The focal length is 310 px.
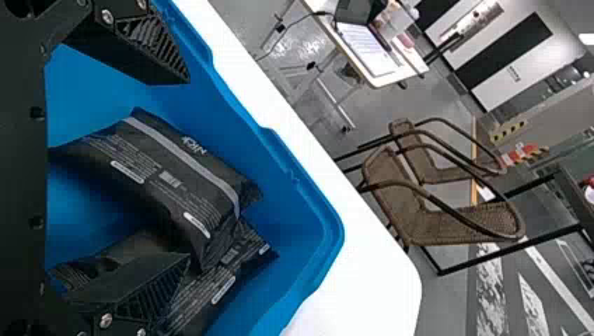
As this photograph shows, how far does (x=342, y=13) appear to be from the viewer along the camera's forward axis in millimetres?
1055

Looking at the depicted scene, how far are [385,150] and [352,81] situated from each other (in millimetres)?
377

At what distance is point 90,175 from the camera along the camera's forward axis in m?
0.222

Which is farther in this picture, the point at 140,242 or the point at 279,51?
the point at 279,51

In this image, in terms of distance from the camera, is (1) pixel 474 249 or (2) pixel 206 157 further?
(1) pixel 474 249

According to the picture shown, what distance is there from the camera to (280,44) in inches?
93.26

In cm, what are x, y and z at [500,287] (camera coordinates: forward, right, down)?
(272.4, 179.9, 109.6)

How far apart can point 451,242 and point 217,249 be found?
116.8 cm

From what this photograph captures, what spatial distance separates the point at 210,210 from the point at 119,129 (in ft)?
0.289

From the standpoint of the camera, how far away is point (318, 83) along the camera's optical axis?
2.264 m

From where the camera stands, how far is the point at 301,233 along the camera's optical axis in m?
0.272

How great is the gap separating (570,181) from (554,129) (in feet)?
20.292

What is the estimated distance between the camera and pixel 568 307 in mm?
3807

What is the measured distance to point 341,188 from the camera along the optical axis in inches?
17.53

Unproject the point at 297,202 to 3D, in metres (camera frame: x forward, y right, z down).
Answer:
(0.265, -0.004, 0.031)

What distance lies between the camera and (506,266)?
10.319 ft

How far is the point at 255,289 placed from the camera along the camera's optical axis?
23.1 cm

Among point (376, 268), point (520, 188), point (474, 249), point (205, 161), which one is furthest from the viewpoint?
point (474, 249)

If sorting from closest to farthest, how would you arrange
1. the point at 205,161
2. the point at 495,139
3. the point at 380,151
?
the point at 205,161 → the point at 380,151 → the point at 495,139

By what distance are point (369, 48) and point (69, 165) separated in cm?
114.1

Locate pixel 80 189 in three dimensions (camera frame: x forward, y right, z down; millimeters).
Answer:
(215, -157, 16)

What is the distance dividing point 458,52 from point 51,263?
10297 mm

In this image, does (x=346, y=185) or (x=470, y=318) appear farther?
(x=470, y=318)
